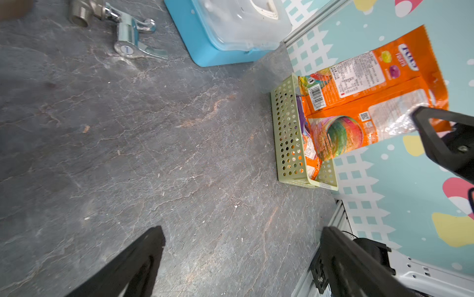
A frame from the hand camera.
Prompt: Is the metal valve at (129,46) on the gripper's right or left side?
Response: Left.

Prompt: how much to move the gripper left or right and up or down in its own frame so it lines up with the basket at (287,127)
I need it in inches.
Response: Right by 5.0 in and down by 2.9 in.

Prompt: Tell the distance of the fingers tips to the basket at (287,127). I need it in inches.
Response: 14.8 in.

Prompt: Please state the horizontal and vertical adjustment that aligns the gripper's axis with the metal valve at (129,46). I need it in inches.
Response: Left by 5.9 in and up by 3.8 in.

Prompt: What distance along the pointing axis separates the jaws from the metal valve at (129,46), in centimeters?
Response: 19.4 cm.

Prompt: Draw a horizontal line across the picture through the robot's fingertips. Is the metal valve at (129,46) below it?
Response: No.

